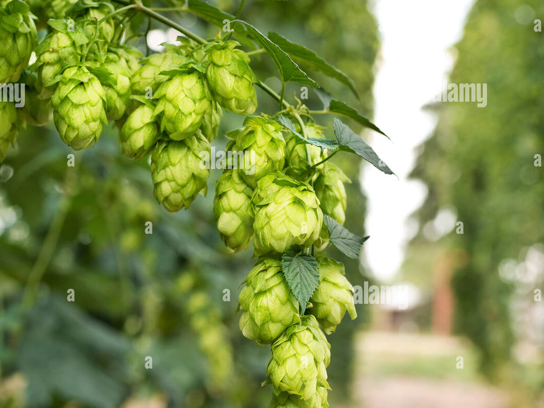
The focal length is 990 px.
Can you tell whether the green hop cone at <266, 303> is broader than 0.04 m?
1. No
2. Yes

1. No

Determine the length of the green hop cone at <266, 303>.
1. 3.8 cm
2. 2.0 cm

1. 3.8 cm

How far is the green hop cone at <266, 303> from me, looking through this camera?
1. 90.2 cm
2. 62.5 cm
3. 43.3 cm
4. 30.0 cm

3. 43.3 cm

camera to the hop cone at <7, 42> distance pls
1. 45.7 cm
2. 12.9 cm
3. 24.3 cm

1. 45.7 cm

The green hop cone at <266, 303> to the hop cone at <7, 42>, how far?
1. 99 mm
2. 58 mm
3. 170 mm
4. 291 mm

3. 170 mm

